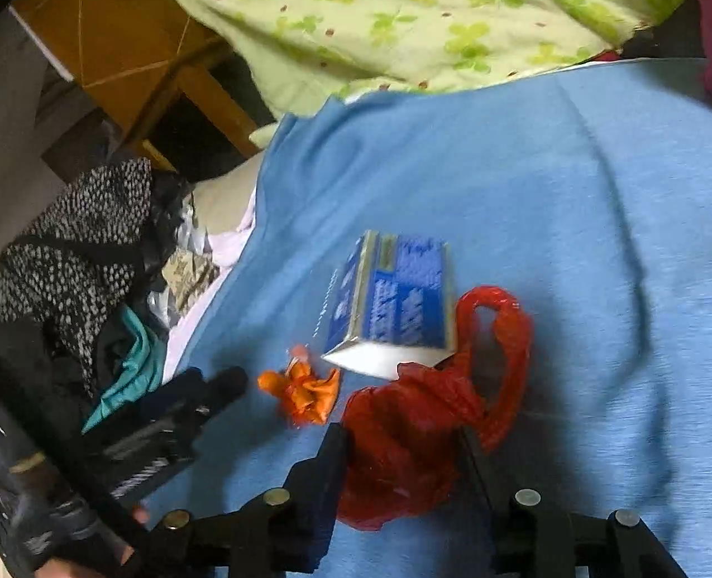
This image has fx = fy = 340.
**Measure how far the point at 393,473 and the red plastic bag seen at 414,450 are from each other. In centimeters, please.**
About 1.1cm, straight-line.

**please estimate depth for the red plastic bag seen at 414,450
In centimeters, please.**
11.1cm.

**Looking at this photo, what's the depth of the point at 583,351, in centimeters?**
It's roughly 13.6cm from the lens.

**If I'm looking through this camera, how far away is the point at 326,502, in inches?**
Estimated at 3.0in.

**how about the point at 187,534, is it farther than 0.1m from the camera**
No.

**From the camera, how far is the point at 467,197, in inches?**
Around 10.8in.

